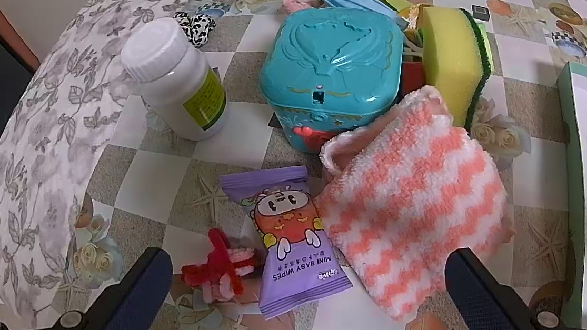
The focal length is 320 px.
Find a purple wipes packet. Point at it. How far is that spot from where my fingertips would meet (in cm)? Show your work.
Where the fingertips would meet: pixel (306, 241), depth: about 13.1 cm
Purple wipes packet: pixel (303, 270), depth: about 18.9 cm
Ahead = object depth - fingertip depth = 18.9 - 13.1 = 5.8 cm
Right of the fingertips: about -0.2 cm
Down from the fingertips: about 3.4 cm
Total distance = sqrt(ahead^2 + right^2 + down^2) = sqrt(5.8^2 + (-0.2)^2 + 3.4^2) = 6.7 cm
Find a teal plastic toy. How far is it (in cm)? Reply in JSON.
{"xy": [332, 68], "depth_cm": 17.4}
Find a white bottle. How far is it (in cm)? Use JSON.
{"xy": [177, 82], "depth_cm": 21.2}
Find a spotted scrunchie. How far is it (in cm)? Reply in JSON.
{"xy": [198, 28], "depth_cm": 31.3}
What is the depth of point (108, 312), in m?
0.07
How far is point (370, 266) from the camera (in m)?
0.18
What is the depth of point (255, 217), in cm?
18.6
